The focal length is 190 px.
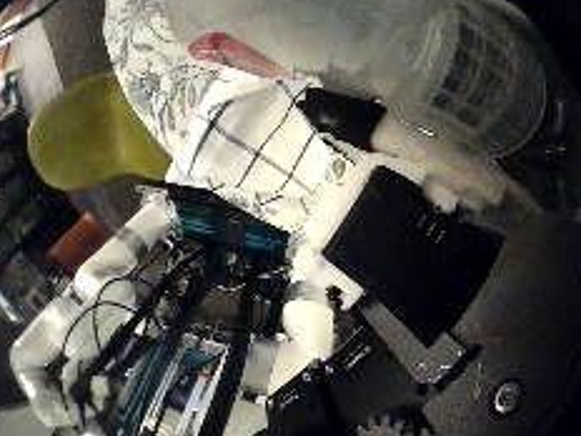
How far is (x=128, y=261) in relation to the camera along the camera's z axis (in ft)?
1.112

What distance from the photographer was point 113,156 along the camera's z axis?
0.612 metres

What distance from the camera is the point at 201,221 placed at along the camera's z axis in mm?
487

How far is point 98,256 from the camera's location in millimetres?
286

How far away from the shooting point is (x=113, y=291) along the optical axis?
25.7 centimetres

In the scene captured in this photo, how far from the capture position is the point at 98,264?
10.77 inches

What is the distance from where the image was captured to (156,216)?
0.436 metres

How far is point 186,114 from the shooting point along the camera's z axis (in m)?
0.243

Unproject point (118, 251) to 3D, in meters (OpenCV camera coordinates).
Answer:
(-0.385, 0.068, 0.322)

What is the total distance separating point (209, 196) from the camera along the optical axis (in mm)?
440

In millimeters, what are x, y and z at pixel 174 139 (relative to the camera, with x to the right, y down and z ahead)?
(-188, -137, 272)

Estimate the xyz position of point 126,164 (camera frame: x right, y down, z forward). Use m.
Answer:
(-0.744, -0.276, 0.678)
